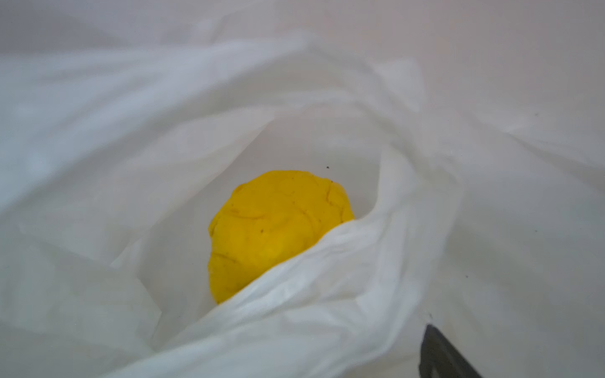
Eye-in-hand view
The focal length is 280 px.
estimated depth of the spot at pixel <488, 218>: 16.4 cm.
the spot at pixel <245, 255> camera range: 13.9 cm.
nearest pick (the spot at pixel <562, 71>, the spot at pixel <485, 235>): The spot at pixel <485, 235>.
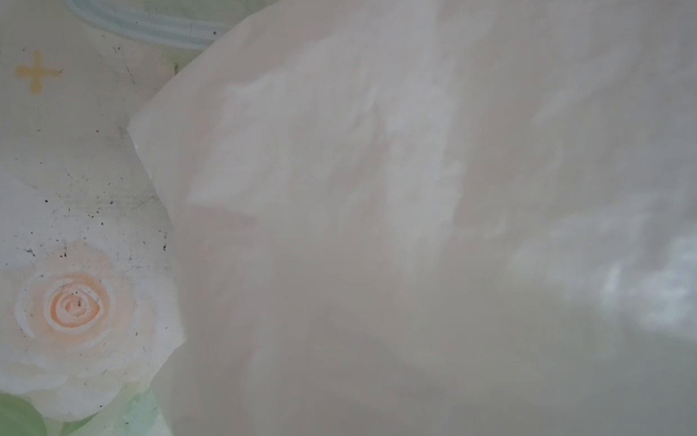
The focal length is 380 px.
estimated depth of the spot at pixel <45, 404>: 22.5 cm.
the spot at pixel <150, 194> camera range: 23.9 cm.
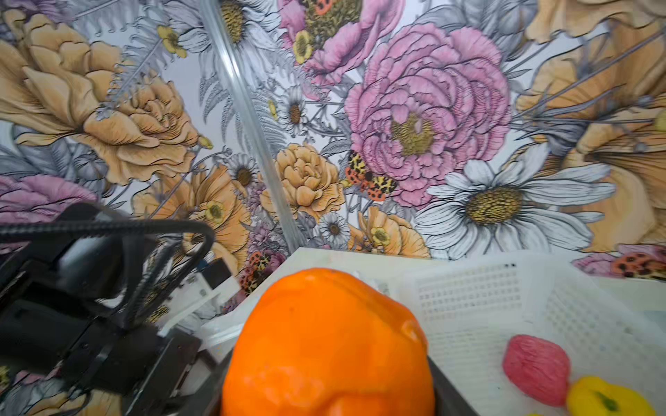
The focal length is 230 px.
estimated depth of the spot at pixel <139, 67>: 54.2 cm.
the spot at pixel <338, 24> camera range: 51.8 cm.
